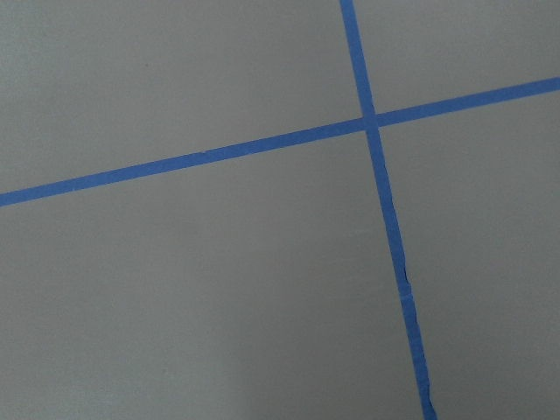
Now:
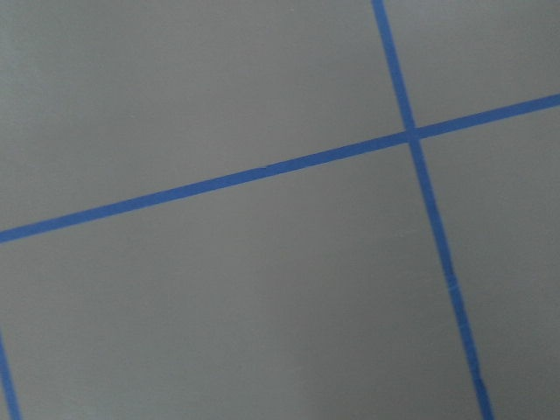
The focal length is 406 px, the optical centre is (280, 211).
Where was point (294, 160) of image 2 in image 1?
[237, 146]
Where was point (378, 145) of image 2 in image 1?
[331, 133]
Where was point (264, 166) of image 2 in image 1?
[204, 151]
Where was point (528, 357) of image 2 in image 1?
[489, 379]
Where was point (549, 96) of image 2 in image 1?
[532, 85]
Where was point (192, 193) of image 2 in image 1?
[124, 177]
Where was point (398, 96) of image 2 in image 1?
[357, 79]
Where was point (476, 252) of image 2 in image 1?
[435, 258]
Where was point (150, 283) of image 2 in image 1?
[76, 272]
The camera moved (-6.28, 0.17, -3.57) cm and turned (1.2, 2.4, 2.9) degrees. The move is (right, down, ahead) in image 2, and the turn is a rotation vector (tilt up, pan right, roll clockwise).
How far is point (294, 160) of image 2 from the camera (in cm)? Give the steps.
Match in image 1: (237, 146)
Lens distortion: small
Corrected for the turn = (237, 146) rotated by (-1.2, -2.4, -2.9) degrees = (217, 157)
Parallax in x = 217 - 294 = -77 px
Pixels from centre = 217 - 280 = -63 px
Depth = (focal length * move right - pixels from centre * move ahead) / parallax = (406 * (-6.28) - (-63) * (-3.57)) / (-77) = (-2549.68 - 224.91) / (-77) = -2774.59 / (-77) = 36.0 cm
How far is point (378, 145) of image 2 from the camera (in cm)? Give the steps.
Match in image 1: (331, 133)
Lens distortion: small
Corrected for the turn = (331, 133) rotated by (-1.2, -2.4, -2.9) degrees = (310, 140)
Parallax in x = 310 - 378 = -68 px
Pixels from centre = 310 - 280 = 30 px
Depth = (focal length * move right - pixels from centre * move ahead) / parallax = (406 * (-6.28) - 30 * (-3.57)) / (-68) = (-2549.68 - (-107.1)) / (-68) = -2442.58 / (-68) = 35.9 cm
